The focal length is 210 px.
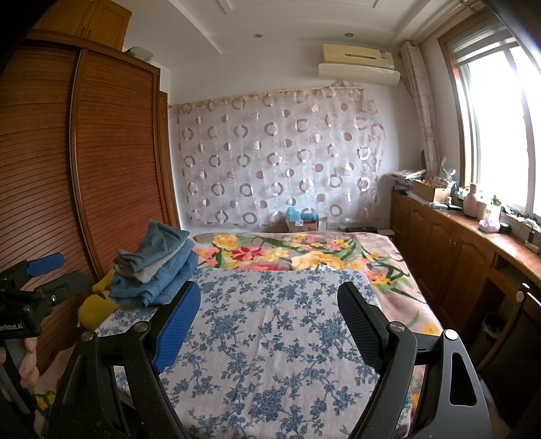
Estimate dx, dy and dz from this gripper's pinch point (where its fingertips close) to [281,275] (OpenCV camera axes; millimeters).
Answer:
(42, 83, 494)

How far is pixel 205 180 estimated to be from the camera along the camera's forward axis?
216.8 centimetres

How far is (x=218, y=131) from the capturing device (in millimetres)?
1968

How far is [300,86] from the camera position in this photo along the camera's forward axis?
67.93 inches

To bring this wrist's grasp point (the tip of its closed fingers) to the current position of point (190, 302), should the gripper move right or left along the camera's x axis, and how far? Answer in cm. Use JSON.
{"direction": "left", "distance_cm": 4.4}

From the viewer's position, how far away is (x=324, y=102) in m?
1.737

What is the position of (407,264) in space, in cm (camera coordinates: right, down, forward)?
(130.0, 27.4, 165.8)

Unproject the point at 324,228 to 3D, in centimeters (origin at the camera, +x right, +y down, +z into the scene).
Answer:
(59.0, -6.1, 213.1)

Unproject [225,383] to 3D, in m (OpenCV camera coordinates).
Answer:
(-0.071, 0.256, 0.297)

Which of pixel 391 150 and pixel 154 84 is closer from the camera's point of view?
pixel 154 84

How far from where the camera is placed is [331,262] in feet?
3.771

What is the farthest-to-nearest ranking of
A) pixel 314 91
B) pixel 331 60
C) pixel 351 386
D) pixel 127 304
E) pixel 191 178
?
pixel 191 178 → pixel 314 91 → pixel 331 60 → pixel 127 304 → pixel 351 386

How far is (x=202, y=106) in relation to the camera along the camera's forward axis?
6.221 ft

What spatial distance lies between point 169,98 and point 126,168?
63.56 inches

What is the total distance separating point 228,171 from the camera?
2.108 metres

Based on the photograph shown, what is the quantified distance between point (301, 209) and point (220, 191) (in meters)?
0.861

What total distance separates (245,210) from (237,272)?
1.623 metres

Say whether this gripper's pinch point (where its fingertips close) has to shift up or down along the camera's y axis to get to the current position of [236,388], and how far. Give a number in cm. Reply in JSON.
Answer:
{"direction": "down", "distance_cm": 22.1}

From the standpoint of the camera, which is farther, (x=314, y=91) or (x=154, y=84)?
(x=314, y=91)

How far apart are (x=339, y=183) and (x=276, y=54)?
154.3cm

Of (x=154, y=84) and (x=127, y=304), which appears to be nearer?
(x=127, y=304)

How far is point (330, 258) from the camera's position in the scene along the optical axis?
3.948 ft

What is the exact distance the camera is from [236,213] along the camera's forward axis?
2258mm

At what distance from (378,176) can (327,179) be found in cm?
55.2

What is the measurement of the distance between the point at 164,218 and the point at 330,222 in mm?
1576

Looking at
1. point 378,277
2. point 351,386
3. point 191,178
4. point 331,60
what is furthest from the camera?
point 191,178

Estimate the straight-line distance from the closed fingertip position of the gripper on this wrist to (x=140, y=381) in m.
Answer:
0.092
